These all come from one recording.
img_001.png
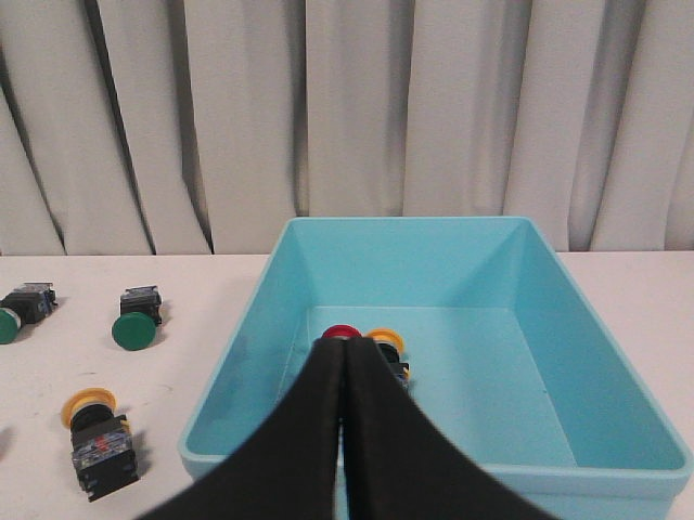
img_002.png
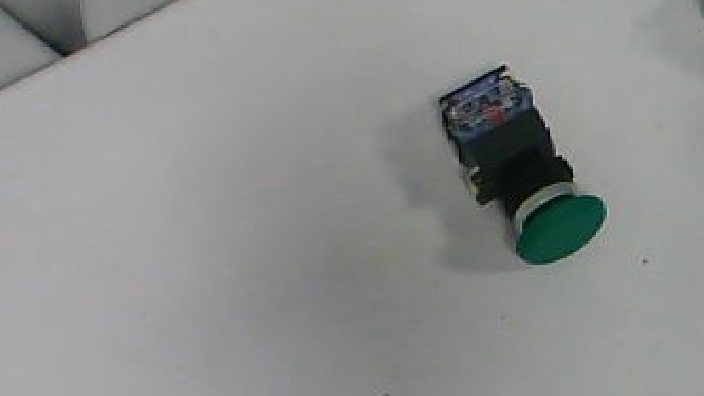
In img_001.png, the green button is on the left.
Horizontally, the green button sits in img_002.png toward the right.
